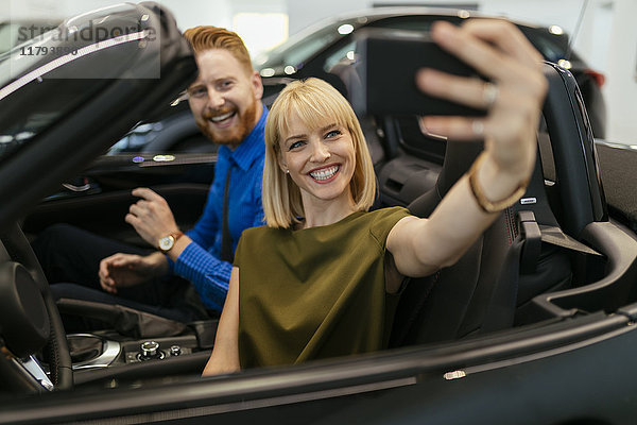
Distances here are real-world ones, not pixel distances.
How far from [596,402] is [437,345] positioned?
0.26 metres

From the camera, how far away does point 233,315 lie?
1.25 meters

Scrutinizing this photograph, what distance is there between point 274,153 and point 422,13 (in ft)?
9.73

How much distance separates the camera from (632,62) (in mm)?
7098

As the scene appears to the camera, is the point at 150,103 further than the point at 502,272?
No

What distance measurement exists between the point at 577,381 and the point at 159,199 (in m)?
1.28

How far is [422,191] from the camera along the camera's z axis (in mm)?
1849

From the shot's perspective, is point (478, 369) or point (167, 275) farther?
point (167, 275)

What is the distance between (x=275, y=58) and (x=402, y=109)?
3.62 meters

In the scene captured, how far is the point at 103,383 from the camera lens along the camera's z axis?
130 cm

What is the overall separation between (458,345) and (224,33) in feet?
4.08

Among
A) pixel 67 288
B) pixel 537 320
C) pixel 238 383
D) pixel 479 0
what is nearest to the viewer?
pixel 238 383

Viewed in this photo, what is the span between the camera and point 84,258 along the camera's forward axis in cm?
199

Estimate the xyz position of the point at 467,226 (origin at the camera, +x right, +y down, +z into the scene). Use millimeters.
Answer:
(204, 20, 793)

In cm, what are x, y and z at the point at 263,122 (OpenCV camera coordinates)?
(-17, -28, 178)

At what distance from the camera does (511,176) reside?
70cm

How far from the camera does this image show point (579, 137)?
123 cm

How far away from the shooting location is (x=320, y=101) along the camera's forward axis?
117 cm

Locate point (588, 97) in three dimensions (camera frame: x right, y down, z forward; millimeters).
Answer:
(1818, -775, 3898)

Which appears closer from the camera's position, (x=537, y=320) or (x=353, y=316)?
(x=537, y=320)

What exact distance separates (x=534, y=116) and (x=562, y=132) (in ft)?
2.15

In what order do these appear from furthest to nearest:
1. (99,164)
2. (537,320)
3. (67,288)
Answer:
(99,164) > (67,288) > (537,320)

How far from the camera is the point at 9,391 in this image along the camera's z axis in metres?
0.78
